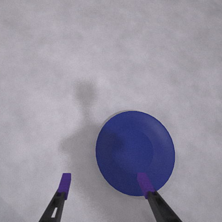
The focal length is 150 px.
<question>I need to know: is the surface at (41, 24) nearer the camera than the surface at (27, 123) is? Return a boolean.</question>
<answer>False</answer>
<question>Could you tell me how far apart the plate at pixel (134, 152) and the surface at (43, 56) really are? Measure in cm. Reply in plain English.</question>
<answer>It comes to 25.9 centimetres.</answer>
<question>What's the depth to the plate at pixel (134, 152)? Measure in cm. Reply in plain English.</question>
<answer>It's 27.9 centimetres away.</answer>
<question>Which is the more faraway one, the surface at (110, 5) or the surface at (170, 146)? Reply in plain English.</question>
<answer>The farther one is the surface at (110, 5).</answer>
<question>Say the depth of the surface at (43, 56). Measure in cm. Reply in plain English.</question>
<answer>29.2 centimetres or so.</answer>
<question>Identify whichever of the surface at (203, 73) and the surface at (87, 127) lies farther from the camera. Reply in plain English.</question>
<answer>It would be the surface at (203, 73).</answer>
